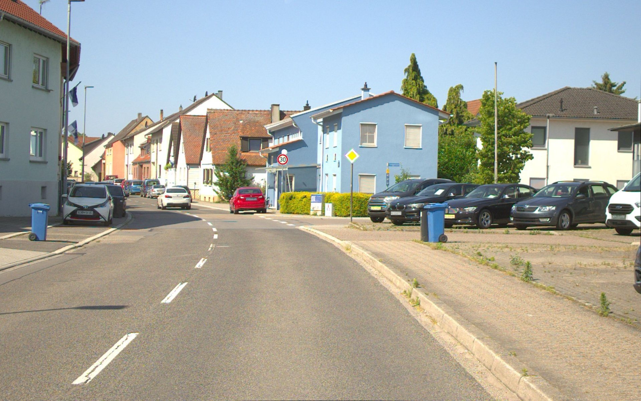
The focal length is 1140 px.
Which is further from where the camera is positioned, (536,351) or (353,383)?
(536,351)

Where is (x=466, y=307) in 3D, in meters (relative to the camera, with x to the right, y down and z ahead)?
(1.67, 1.24, 12.90)

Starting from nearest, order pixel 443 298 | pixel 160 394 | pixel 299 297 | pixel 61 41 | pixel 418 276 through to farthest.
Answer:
pixel 160 394, pixel 443 298, pixel 299 297, pixel 418 276, pixel 61 41

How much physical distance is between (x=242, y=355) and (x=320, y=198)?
49.4 metres

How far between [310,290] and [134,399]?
818cm

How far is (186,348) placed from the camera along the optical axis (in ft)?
34.3

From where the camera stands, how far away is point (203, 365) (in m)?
9.59

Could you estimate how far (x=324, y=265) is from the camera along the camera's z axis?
815 inches

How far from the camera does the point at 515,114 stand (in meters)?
48.3

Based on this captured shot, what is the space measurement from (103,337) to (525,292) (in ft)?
19.0

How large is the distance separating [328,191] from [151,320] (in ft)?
153

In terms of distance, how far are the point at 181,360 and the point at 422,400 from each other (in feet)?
8.35

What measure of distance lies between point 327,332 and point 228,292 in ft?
14.3

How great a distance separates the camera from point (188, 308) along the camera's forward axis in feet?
45.1

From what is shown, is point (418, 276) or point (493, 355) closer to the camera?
point (493, 355)

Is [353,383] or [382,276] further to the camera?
[382,276]

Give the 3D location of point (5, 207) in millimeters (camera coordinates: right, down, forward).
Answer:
(-11080, 375, 40503)

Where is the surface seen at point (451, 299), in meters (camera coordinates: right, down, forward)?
(1.60, 1.23, 13.74)

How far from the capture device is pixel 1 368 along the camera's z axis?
9446 millimetres

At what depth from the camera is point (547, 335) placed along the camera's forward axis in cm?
1054

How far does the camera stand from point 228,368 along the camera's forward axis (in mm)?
9423

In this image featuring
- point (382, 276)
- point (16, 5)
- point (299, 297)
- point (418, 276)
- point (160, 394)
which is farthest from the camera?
point (16, 5)

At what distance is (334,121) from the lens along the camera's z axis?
6762 cm
